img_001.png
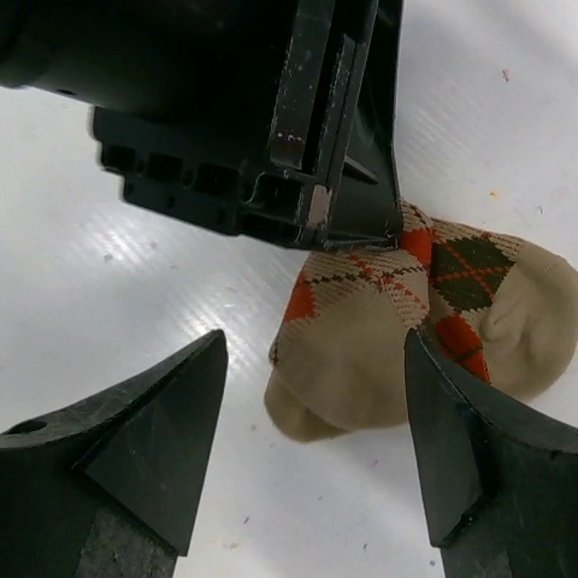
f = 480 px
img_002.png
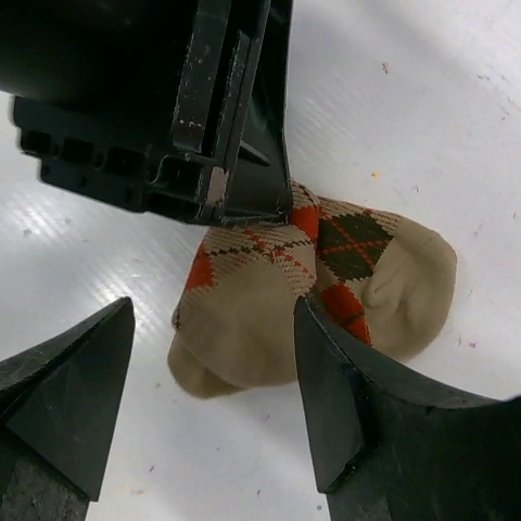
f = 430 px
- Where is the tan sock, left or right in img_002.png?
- right
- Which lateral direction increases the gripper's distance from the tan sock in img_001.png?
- left
